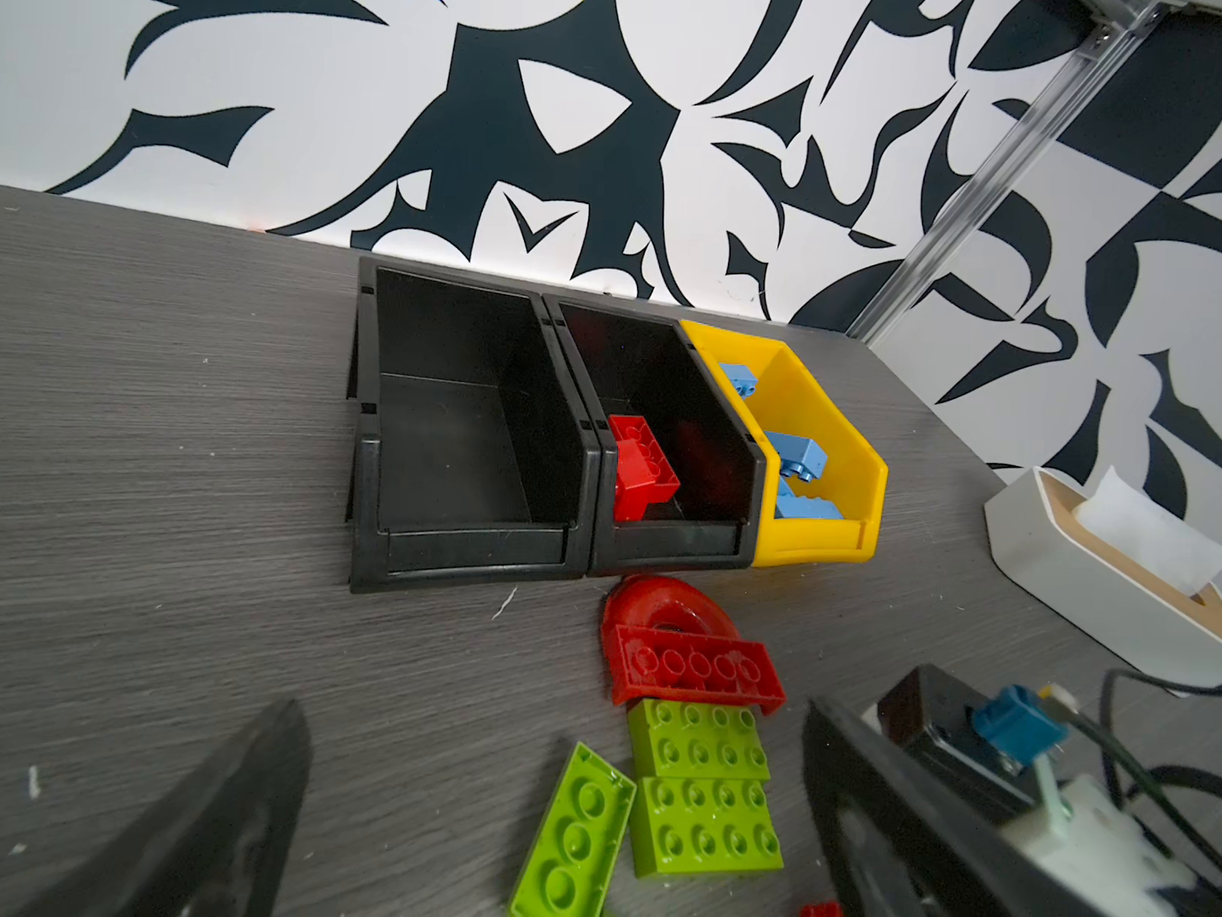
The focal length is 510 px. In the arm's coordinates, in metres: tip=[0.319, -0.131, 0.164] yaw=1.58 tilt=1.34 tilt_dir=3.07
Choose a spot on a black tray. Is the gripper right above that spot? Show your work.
Black tray: pixel (472, 498)
Where the gripper would land: (405, 909)
Error right in the picture ≈ 0.004 m
Error up in the picture ≈ 0.182 m
Picture right, in the arm's axes = (cos(yaw), sin(yaw)) = (cos(1.58), sin(1.58)) = (-0.009, 1.000)
Picture up, in the arm's axes = (-sin(yaw), cos(yaw)) = (-1.000, -0.009)
Move = error right · picture right + error up · picture up = 0.004 · (-0.009, 1.000) + 0.182 · (-1.000, -0.009) = (-0.182, 0.002) m
Target = tip + move = (0.319, -0.131) + (-0.182, 0.002) = (0.137, -0.129) m
Length of the move = √((-0.182)² + 0.002²) = 0.182 m
Lined up (within 0.02 m)? 0.182 ≥ 0.02, so no
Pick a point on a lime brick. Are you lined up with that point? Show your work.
Lime brick: pixel (564, 880)
Where the gripper would land: (405, 909)
Error right in the picture ≈ 0.059 m
Error up in the picture ≈ 0.009 m
Picture right, in the arm's axes = (cos(yaw), sin(yaw)) = (cos(1.58), sin(1.58)) = (-0.009, 1.000)
Picture up, in the arm's axes = (-sin(yaw), cos(yaw)) = (-1.000, -0.009)
Move = error right · picture right + error up · picture up = 0.059 · (-0.009, 1.000) + 0.009 · (-1.000, -0.009) = (-0.010, 0.059) m
Target = tip + move = (0.319, -0.131) + (-0.010, 0.059) = (0.309, -0.072) m
Length of the move = √((-0.010)² + 0.059²) = 0.060 m
Lined up (within 0.02 m)? 0.060 ≥ 0.02, so no
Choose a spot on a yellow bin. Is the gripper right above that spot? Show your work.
Yellow bin: pixel (787, 406)
Where the gripper would land: (405, 909)
Error right in the picture ≈ 0.252 m
Error up in the picture ≈ 0.310 m
Picture right, in the arm's axes = (cos(yaw), sin(yaw)) = (cos(1.58), sin(1.58)) = (-0.009, 1.000)
Picture up, in the arm's axes = (-sin(yaw), cos(yaw)) = (-1.000, -0.009)
Move = error right · picture right + error up · picture up = 0.252 · (-0.009, 1.000) + 0.310 · (-1.000, -0.009) = (-0.312, 0.249) m
Target = tip + move = (0.319, -0.131) + (-0.312, 0.249) = (0.007, 0.118) m
Length of the move = √((-0.312)² + 0.249²) = 0.399 m
Lined up (within 0.02 m)? 0.399 ≥ 0.02, so no
